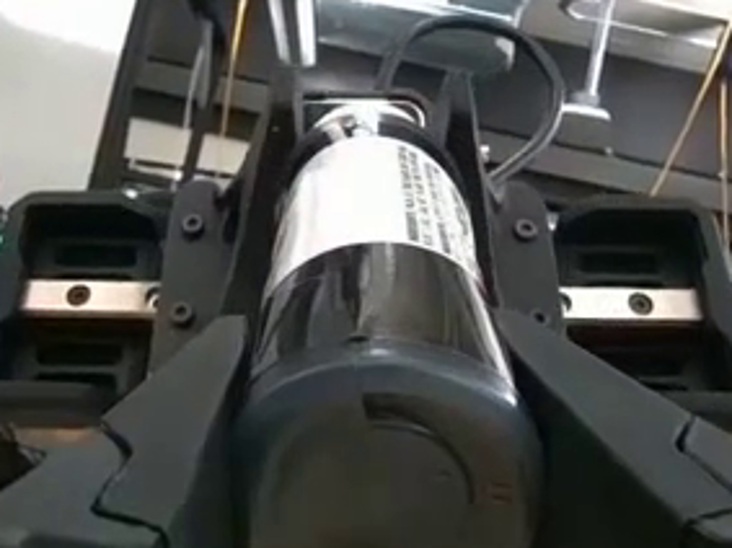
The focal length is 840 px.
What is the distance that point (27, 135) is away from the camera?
327.6 centimetres

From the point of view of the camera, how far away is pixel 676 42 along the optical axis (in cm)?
374.2

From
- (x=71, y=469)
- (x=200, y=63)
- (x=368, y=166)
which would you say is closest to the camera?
(x=71, y=469)

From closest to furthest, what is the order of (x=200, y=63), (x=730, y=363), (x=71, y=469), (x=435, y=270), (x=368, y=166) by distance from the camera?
1. (x=71, y=469)
2. (x=435, y=270)
3. (x=368, y=166)
4. (x=730, y=363)
5. (x=200, y=63)

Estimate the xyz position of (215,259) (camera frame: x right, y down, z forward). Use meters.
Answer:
(-0.035, -0.004, 0.192)

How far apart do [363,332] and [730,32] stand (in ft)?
12.999

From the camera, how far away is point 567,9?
350.0 centimetres

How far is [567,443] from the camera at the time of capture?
0.080 m

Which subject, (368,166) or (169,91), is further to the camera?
(169,91)

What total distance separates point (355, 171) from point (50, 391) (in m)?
0.112

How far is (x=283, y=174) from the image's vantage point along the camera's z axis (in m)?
0.139

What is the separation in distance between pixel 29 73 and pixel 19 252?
3.433m

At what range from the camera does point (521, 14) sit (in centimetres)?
352.0

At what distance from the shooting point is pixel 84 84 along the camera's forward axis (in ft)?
10.892

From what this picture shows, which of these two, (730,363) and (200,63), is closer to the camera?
(730,363)

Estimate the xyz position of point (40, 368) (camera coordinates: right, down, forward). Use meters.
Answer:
(-0.080, 0.023, 0.201)

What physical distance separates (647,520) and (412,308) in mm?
31

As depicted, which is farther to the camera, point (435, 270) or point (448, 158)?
point (448, 158)

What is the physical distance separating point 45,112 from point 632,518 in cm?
355.2

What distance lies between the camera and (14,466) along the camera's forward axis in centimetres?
163.3

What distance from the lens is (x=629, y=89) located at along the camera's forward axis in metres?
3.956

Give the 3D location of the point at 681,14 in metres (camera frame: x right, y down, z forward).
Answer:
(1.315, -1.092, 3.529)
